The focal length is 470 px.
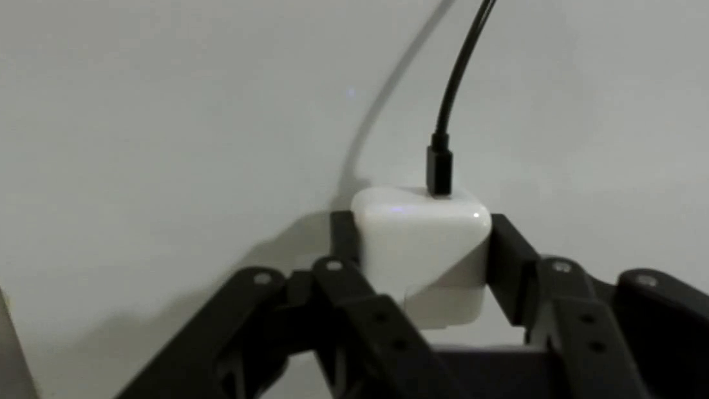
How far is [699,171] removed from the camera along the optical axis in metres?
0.183

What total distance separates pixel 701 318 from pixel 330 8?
0.152 m

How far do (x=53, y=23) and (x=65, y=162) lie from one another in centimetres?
6.0

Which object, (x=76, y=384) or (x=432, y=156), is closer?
(x=432, y=156)

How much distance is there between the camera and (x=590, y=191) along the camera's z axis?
188mm

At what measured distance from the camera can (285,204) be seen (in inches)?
7.97

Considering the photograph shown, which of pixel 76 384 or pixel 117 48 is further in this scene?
pixel 76 384

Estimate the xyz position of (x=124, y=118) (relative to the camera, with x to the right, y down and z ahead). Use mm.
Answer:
(-100, -35, 201)

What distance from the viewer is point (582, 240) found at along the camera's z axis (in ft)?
0.631

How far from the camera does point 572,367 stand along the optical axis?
0.083 meters

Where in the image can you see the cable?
(467, 47)

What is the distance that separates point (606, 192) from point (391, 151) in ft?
0.278

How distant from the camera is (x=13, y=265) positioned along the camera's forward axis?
22.4cm

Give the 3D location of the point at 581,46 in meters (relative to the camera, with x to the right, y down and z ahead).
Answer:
(0.084, -0.057, 0.178)

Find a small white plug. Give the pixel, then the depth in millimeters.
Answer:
[422,247], 151 millimeters

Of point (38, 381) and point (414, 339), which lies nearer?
point (414, 339)

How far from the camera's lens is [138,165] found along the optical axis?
0.206m

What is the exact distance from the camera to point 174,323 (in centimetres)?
22.1

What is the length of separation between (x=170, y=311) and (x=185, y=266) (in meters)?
0.024
